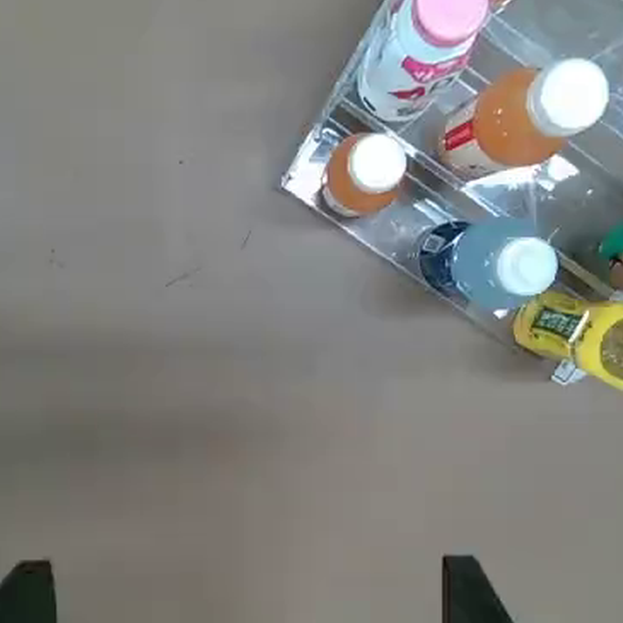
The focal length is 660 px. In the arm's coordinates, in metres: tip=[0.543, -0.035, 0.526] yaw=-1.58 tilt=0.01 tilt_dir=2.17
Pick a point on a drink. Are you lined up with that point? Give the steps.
Drink: pixel (518, 123)
Going straight down, the gripper lands at: (286, 323)
Error right in the picture ≈ 0.144 m
Error up in the picture ≈ 0.147 m
Picture right, in the arm's axes = (cos(yaw), sin(yaw)) = (cos(-1.58), sin(-1.58)) = (-0.009, -1.000)
Picture up, in the arm's axes = (-sin(yaw), cos(yaw)) = (1.000, -0.009)
Move = error right · picture right + error up · picture up = 0.144 · (-0.009, -1.000) + 0.147 · (1.000, -0.009) = (0.146, -0.145) m
Target = tip + move = (0.543, -0.035) + (0.146, -0.145) = (0.689, -0.180) m
Length of the move = √(0.146² + (-0.145)²) = 0.206 m
Lined up (within 0.02 m)? 0.206 ≥ 0.02, so no
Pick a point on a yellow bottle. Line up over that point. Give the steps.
Yellow bottle: pixel (620, 345)
Going straight down, the gripper lands at: (286, 323)
Error right in the picture ≈ 0.249 m
Error up in the picture ≈ 0.002 m
Picture right, in the arm's axes = (cos(yaw), sin(yaw)) = (cos(-1.58), sin(-1.58)) = (-0.009, -1.000)
Picture up, in the arm's axes = (-sin(yaw), cos(yaw)) = (1.000, -0.009)
Move = error right · picture right + error up · picture up = 0.249 · (-0.009, -1.000) + 0.002 · (1.000, -0.009) = (0.000, -0.249) m
Target = tip + move = (0.543, -0.035) + (0.000, -0.249) = (0.543, -0.284) m
Length of the move = √(0.000² + (-0.249)²) = 0.249 m
Lined up already (within 0.02 m)? 0.249 ≥ 0.02, so no
